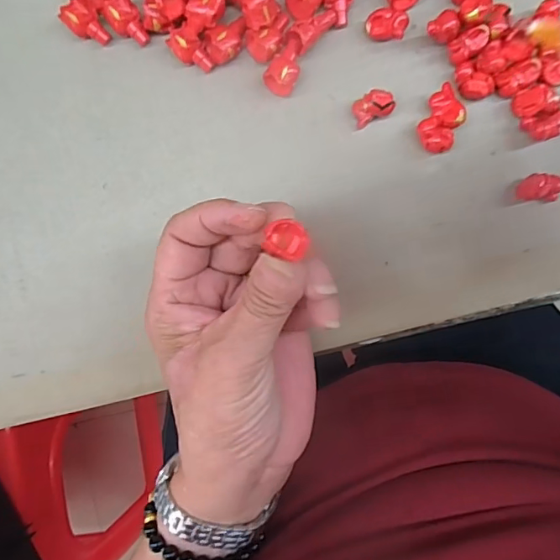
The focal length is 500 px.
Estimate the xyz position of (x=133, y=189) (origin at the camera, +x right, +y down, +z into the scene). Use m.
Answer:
(-0.079, -0.048, 0.262)

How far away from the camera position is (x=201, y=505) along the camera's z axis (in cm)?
22.0

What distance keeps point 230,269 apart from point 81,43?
5.99 inches

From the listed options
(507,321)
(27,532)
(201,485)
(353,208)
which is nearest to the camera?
(201,485)

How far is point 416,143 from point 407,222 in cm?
4.0

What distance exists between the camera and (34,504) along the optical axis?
527 mm

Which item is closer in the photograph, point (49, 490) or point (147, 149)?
point (147, 149)

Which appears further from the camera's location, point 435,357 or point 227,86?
point 435,357

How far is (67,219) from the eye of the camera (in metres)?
0.261

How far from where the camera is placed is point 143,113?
26.3 centimetres

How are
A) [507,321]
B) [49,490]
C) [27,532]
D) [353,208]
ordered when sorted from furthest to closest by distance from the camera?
[49,490], [27,532], [507,321], [353,208]

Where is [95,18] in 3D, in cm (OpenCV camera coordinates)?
(-9.5, -13.2, 25.1)

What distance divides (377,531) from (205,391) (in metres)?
0.113

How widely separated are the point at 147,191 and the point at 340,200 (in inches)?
4.03

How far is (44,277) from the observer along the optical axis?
26.3cm

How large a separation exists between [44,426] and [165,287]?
0.479m

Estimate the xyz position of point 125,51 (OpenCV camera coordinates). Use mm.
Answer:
(-83, -120, 261)

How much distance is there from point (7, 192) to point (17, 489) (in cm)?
40.0

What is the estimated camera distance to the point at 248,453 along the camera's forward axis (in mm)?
205

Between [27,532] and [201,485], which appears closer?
[201,485]

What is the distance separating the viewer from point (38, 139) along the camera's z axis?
261 millimetres

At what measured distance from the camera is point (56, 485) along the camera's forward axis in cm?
58.0

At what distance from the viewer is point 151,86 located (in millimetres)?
262
